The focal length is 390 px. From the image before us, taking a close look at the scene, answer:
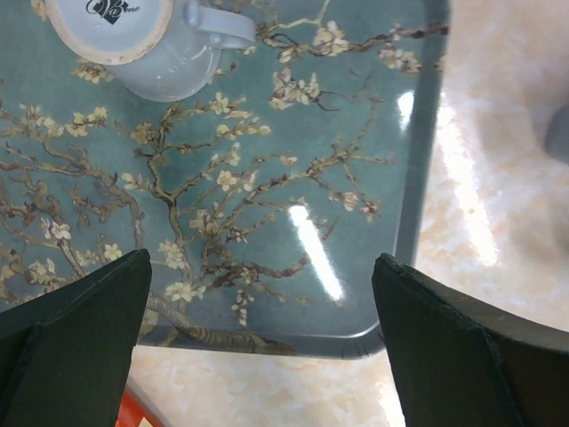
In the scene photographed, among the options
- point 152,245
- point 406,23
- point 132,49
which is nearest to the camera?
point 132,49

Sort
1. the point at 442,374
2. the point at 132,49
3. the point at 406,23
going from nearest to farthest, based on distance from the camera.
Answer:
the point at 442,374 → the point at 132,49 → the point at 406,23

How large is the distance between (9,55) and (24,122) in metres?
0.050

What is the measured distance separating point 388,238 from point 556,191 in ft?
0.444

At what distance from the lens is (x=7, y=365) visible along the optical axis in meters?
0.063

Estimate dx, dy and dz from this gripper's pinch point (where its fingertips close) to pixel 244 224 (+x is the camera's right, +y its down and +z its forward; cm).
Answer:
(-2.2, -1.0, 16.0)

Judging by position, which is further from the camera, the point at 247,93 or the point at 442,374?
the point at 247,93

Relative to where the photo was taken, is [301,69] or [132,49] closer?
[132,49]

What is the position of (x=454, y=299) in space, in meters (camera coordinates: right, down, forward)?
(0.043, 0.022, 0.100)

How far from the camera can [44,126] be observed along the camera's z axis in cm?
28.7

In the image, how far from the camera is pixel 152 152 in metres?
0.293

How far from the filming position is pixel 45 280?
1.037 ft

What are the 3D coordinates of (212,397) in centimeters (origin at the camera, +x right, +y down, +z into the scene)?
(-6.7, 17.0, 35.0)

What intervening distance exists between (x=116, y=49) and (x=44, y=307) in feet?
0.498

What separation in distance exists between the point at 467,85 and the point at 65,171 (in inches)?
12.55

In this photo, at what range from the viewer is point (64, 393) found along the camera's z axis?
82 millimetres

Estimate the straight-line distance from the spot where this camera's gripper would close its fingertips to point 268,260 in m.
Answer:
0.168

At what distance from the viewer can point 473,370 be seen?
0.082 metres

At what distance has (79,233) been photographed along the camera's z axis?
0.307 meters

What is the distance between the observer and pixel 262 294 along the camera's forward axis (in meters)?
0.323

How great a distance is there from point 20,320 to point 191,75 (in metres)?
0.214

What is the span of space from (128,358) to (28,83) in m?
0.259

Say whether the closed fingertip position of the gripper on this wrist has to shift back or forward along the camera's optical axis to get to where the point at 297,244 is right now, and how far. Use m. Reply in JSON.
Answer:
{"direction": "forward", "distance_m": 0.166}

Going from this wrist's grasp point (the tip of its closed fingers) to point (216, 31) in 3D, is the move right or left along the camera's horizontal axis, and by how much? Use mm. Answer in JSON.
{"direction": "left", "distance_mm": 30}

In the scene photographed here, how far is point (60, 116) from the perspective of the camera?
28.6 centimetres

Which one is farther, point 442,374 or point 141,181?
point 141,181

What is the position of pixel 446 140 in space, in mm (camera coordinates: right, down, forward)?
(125, -57, 305)
